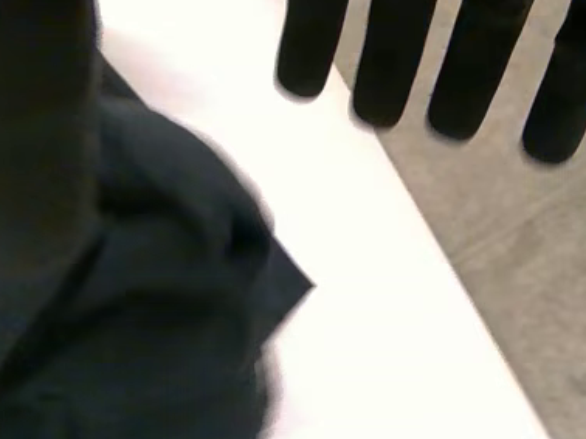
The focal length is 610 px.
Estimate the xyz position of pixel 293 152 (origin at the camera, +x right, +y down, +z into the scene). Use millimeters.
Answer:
(2, -75, 694)

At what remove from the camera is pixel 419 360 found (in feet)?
2.009

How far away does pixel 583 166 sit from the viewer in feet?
2.308

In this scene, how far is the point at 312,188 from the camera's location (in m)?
0.672

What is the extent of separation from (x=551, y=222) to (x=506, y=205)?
6.1 centimetres

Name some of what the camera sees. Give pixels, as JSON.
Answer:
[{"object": "cloth", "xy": [61, 363]}]

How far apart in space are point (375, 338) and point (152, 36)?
0.384m

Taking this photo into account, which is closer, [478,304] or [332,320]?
[332,320]

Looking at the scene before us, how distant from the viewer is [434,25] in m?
0.837

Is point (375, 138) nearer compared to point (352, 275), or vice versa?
point (352, 275)

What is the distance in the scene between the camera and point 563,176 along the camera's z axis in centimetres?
71.9

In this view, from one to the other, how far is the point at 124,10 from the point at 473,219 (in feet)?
1.600

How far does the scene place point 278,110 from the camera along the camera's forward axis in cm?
72.8

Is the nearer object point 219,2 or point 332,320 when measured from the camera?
point 332,320

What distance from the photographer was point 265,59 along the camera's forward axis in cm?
79.1

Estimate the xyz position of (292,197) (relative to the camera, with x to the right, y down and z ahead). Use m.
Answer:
(0.000, -0.022, 0.633)

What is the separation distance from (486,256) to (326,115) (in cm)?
27.9

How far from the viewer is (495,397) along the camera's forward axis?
0.680 m
